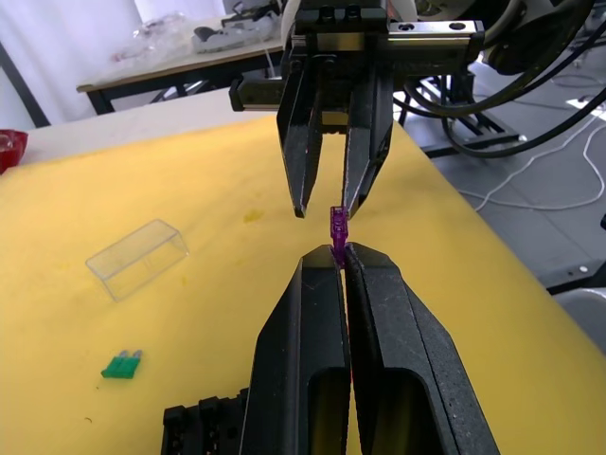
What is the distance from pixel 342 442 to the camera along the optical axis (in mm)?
64

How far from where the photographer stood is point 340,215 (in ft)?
0.339

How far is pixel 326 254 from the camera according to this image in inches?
3.62

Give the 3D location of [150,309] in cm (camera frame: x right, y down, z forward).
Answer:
(-10.9, 6.2, 26.5)

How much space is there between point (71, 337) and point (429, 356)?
10.87 inches

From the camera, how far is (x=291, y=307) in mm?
73

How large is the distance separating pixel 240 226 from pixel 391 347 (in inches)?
10.55

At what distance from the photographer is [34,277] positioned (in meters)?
0.322

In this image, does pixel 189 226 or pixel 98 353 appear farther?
pixel 189 226

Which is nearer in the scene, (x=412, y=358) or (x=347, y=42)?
(x=412, y=358)

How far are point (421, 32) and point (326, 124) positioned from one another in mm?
56

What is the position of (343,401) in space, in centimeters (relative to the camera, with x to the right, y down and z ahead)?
(0.7, 3.0, 6.2)

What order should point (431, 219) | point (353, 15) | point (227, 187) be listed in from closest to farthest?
1. point (353, 15)
2. point (431, 219)
3. point (227, 187)

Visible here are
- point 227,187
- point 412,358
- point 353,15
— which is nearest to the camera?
point 412,358

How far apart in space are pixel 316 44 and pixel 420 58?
44 mm

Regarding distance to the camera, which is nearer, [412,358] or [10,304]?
[412,358]

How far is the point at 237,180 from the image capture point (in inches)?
15.22

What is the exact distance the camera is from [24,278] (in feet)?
1.062

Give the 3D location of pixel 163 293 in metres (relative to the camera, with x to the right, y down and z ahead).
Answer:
(-0.103, 0.052, 0.275)

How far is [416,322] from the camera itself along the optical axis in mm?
67

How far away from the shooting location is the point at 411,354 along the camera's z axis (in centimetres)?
6.2

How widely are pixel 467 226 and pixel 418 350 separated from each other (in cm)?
22.9
